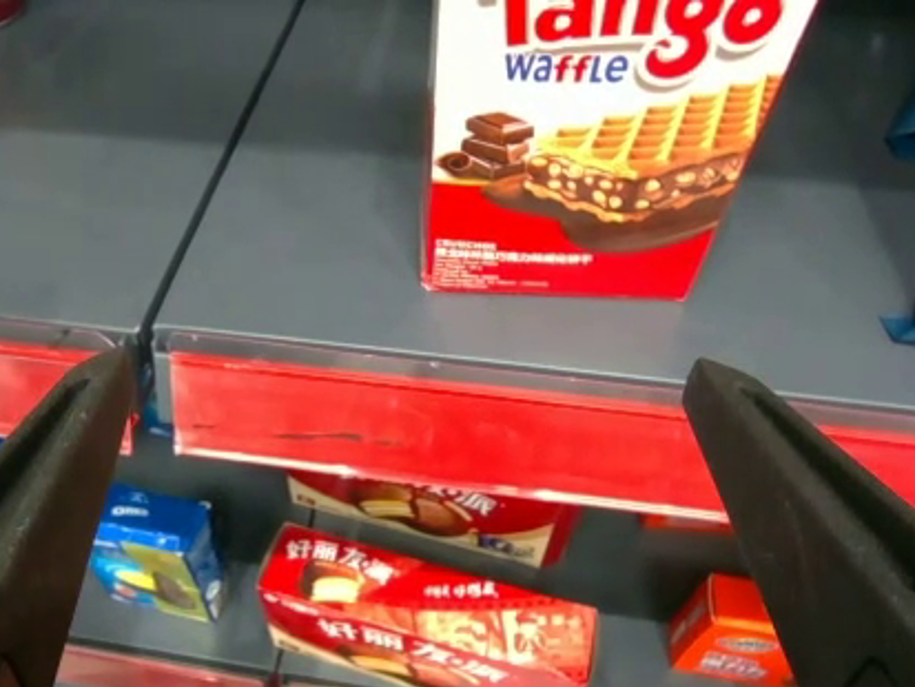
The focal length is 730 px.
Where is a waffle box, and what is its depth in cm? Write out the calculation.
Location: (603, 96)
Endpoints: (433, 138), (749, 150)
Size in pixels = √((749 - 433)² + (150 - 138)²) = 316 px
Actual size ≈ 9.7 cm
Distance from the camera = focal length × actual size / size in pixels = 730 × 9.7 / 316 = 22.4 cm
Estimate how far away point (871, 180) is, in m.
0.308
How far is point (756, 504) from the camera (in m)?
0.101
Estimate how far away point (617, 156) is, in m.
0.224
